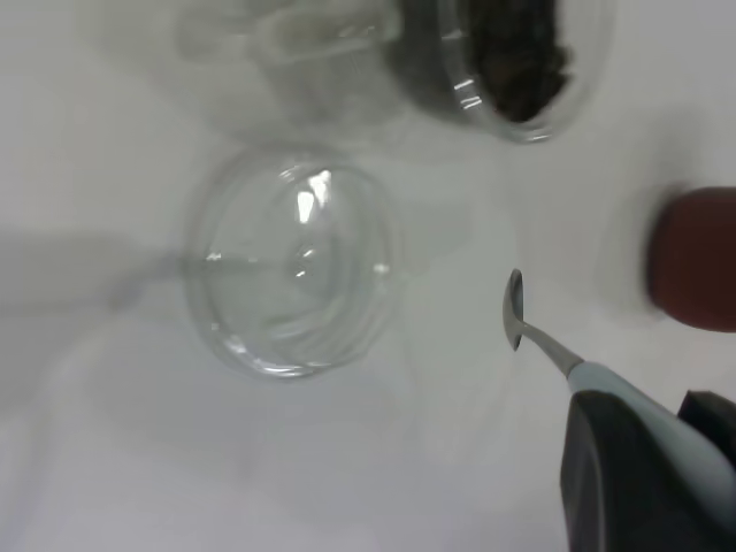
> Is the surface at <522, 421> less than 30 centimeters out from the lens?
No
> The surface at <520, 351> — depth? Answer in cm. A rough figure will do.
Around 38 centimeters
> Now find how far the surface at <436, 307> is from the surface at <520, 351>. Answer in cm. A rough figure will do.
Around 8 centimeters
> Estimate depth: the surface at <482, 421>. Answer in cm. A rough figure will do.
Around 37 centimeters
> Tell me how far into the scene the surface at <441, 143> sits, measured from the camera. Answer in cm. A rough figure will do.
Around 32 centimeters
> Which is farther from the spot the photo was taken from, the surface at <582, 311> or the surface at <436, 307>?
The surface at <582, 311>
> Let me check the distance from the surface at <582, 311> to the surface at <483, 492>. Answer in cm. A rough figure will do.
Around 12 centimeters
